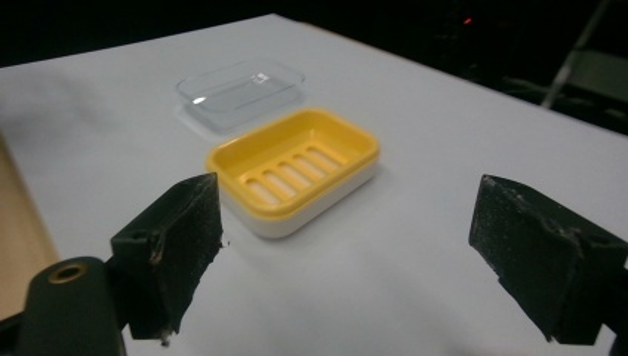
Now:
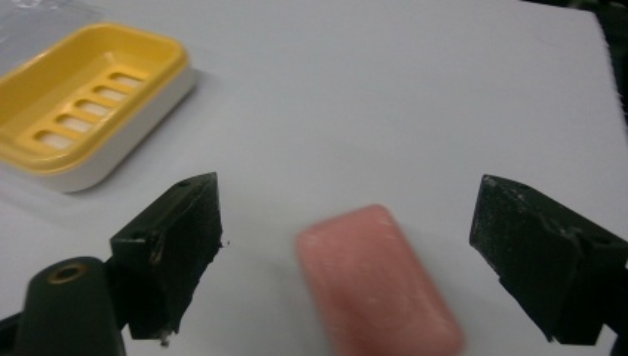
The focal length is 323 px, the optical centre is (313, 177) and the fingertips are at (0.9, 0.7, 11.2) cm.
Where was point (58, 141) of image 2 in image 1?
[259, 189]
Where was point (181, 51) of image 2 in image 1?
[377, 147]
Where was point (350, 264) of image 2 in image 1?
out of view
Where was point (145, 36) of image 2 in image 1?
[349, 126]
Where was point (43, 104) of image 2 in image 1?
[258, 159]
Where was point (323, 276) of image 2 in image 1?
out of view
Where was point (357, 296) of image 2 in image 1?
out of view
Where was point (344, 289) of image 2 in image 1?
out of view
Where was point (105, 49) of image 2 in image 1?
[311, 127]
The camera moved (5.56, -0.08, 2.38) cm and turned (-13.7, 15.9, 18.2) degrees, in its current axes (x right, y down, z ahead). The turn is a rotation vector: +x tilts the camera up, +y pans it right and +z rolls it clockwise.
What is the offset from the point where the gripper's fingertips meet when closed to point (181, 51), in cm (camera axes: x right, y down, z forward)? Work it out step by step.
In image 1: (377, 147)
Lens distortion: small
Corrected for the turn = (377, 147) rotated by (13.7, -15.9, -18.2) degrees = (263, 62)
Parallax in x = 263 − 181 = 82 px
Pixels from centre = 263 − 313 = -50 px
Depth = (focal length × move right − pixels from centre × move ahead) / parallax = (323 × 5.56 − (-50) × 2.38) / 82 = (1795.88 − (-119)) / 82 = 1914.88 / 82 = 23.4 cm
Right of the camera = (x − centre x) × depth / focal length = (181 − 313) × 23.4 / 323 = -9.6 cm
Down from the camera = (y − centre y) × depth / focal length = (51 − 177) × 23.4 / 323 = -9.1 cm
Offset = (right, down, depth) − fingertips = (-9.6, -9.1, 23.4) − (0.9, 0.7, 11.2) = (-10.5, -9.8, 12.2) cm
Between the fingers? no
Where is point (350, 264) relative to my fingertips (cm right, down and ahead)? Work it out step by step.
In image 1: out of view, so can't triangulate
Estimated depth ≈ 15.1 cm
Right of the camera = (x − centre x) × depth / focal length = (350 − 313) × 15.1 / 323 = 1.7 cm
Down from the camera = (y − centre y) × depth / focal length = (264 − 177) × 15.1 / 323 = 4.1 cm
Offset = (right, down, depth) − fingertips = (1.7, 4.1, 15.1) − (0.9, 0.7, 11.2) = (0.8, 3.4, 3.9) cm
Between the fingers? no
